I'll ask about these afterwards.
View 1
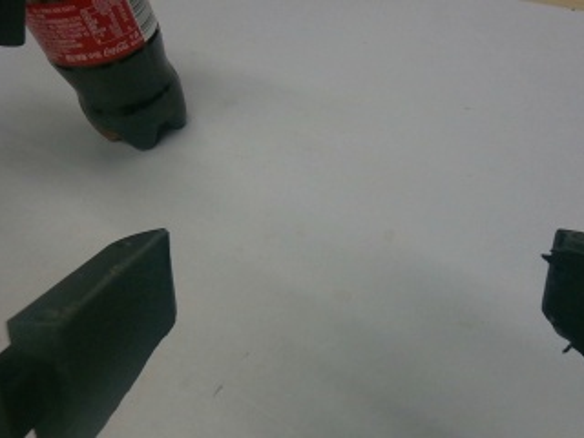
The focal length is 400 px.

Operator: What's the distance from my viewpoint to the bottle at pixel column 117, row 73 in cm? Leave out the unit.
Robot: 21.9
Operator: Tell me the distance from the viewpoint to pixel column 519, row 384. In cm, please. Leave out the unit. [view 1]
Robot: 15.8
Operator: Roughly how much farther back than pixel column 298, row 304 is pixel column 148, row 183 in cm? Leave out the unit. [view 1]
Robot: 5.8
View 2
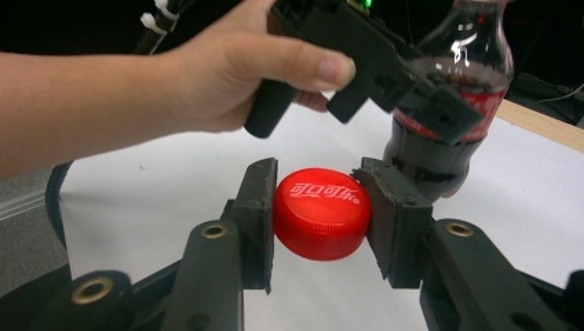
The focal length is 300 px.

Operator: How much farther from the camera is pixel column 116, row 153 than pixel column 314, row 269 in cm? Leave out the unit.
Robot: 11.1
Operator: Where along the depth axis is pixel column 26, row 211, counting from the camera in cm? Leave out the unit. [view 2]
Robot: 106.8
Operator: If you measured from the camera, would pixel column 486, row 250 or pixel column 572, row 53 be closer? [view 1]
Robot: pixel column 486, row 250
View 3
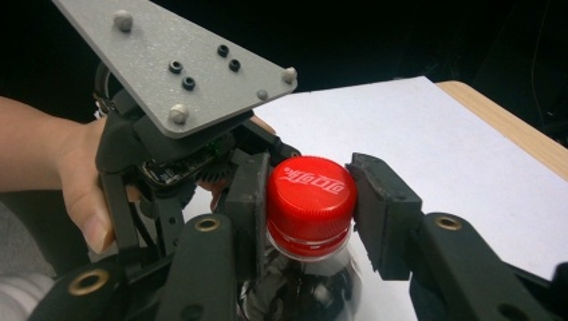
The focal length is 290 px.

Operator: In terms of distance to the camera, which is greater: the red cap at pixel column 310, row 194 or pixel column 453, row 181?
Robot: pixel column 453, row 181
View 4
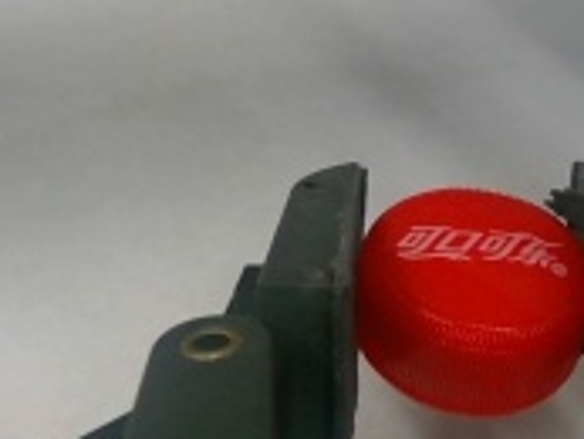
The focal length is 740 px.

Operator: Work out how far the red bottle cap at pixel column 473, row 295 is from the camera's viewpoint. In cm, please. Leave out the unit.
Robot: 7.7
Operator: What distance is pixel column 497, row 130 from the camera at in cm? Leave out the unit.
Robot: 14.9
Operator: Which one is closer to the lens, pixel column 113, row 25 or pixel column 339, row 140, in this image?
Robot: pixel column 339, row 140
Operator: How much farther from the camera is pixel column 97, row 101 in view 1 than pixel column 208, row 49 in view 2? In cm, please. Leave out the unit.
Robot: 6.6
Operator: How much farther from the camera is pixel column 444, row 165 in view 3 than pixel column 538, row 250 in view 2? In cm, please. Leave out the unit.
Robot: 13.6
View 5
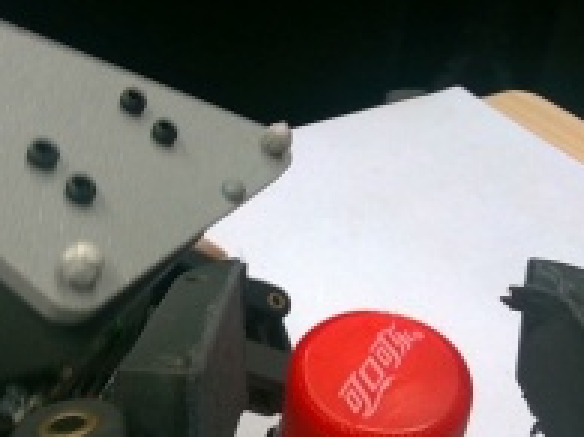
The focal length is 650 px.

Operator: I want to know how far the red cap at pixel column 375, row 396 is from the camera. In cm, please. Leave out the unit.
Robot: 10.3
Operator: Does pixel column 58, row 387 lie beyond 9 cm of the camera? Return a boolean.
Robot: True
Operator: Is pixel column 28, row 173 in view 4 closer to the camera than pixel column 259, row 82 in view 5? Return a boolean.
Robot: True
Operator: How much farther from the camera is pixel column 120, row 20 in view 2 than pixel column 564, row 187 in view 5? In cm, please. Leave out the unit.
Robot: 40.0
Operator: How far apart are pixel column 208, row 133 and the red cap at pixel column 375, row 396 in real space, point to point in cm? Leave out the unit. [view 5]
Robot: 5.5
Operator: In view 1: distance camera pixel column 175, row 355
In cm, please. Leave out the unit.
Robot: 18.4
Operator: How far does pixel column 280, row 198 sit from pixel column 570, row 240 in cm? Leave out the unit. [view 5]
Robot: 20.5
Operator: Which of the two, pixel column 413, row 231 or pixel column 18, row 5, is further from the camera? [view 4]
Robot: pixel column 18, row 5
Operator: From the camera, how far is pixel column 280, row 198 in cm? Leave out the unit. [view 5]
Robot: 47.0
